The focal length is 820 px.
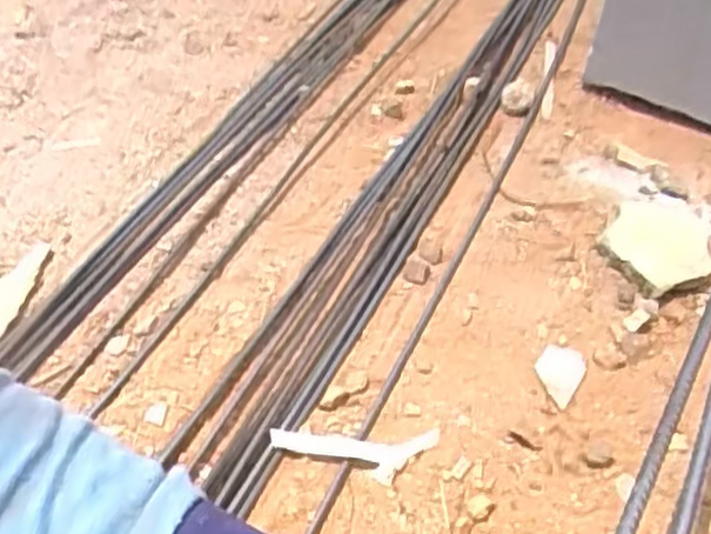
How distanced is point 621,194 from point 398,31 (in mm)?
397

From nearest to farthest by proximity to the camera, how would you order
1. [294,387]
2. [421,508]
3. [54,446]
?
[54,446] < [421,508] < [294,387]

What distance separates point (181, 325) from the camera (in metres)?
0.778

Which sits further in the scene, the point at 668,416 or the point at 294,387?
the point at 294,387

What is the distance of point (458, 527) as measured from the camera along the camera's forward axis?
664 mm

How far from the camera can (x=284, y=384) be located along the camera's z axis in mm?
754

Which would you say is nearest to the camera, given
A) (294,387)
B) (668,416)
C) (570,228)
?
(668,416)

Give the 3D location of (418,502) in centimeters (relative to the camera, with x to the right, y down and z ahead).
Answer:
(5.2, 19.5, 67.7)

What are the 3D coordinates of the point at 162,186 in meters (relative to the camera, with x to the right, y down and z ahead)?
(-0.211, -0.088, 0.892)

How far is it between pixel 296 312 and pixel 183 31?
48.9 cm

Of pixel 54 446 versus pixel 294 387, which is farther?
pixel 294 387

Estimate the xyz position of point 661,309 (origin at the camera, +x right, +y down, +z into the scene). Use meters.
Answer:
(0.309, 0.043, 0.834)

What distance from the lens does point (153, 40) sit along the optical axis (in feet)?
3.523

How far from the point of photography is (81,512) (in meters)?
0.246

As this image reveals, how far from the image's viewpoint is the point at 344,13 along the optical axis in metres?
1.120

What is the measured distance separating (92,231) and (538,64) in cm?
65.0

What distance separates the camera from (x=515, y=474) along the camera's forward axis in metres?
0.708

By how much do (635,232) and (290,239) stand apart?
0.373 metres

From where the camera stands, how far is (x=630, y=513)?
1.562 ft

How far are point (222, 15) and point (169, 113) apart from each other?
23.3cm

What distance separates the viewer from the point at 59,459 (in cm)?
25.5

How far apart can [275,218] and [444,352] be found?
0.239 meters

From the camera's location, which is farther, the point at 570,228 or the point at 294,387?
the point at 570,228
